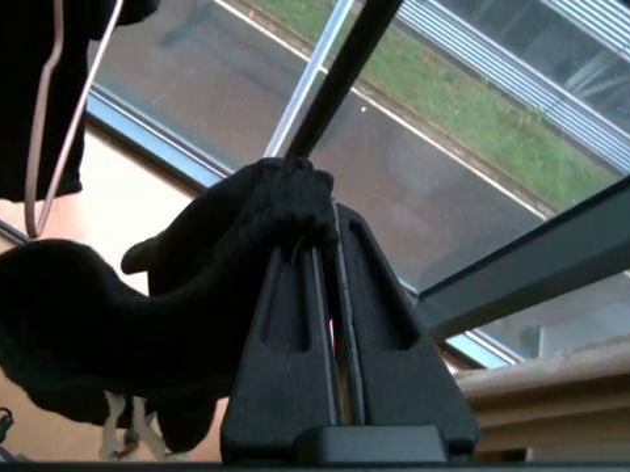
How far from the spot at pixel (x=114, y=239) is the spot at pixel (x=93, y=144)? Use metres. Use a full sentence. A string stretched from the spot at pixel (x=93, y=144) to the spot at pixel (x=114, y=239) would measure 0.34 m.
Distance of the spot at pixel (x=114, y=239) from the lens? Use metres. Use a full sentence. The z-distance from the camera to the spot at pixel (x=114, y=239) is 1.19 m.
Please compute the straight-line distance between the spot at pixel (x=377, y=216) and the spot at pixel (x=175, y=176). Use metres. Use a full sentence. In the real scene, the spot at pixel (x=377, y=216) and the spot at pixel (x=175, y=176) are separated by 0.65 m, point to point.
